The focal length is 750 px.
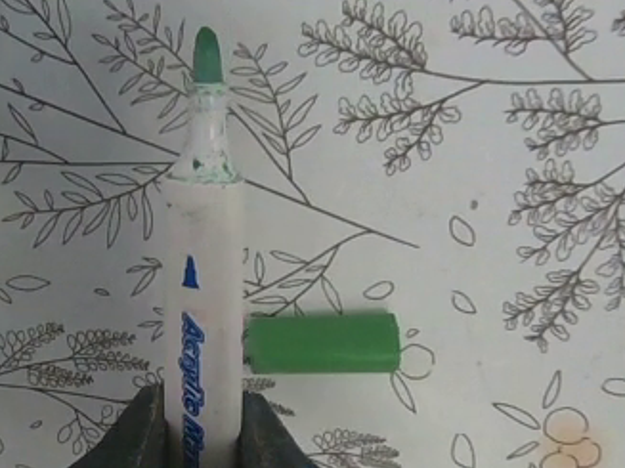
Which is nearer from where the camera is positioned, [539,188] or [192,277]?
[192,277]

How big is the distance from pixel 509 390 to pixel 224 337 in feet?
0.269

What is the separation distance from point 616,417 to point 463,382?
0.035 meters

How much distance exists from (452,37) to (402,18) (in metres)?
0.010

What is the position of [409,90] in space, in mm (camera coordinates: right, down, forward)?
(19, -28, 157)

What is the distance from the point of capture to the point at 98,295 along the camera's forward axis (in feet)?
0.516

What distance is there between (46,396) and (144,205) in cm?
4.9

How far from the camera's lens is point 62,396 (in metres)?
0.159

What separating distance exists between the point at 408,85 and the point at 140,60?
54 millimetres

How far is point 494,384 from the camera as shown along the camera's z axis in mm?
166

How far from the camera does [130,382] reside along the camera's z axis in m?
0.160

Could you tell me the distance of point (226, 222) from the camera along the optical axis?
0.106 metres

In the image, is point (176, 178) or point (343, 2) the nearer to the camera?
point (176, 178)

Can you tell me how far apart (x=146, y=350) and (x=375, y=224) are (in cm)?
5.6

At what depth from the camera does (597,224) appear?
0.163m

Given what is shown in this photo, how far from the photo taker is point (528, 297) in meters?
0.164

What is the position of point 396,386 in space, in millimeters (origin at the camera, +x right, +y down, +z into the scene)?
(18, 33, 165)

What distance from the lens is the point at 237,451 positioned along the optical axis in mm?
114

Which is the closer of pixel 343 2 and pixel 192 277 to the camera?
pixel 192 277

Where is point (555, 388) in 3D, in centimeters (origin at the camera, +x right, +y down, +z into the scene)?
(5.2, 3.4, 16.8)

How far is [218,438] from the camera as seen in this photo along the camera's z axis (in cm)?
11.2
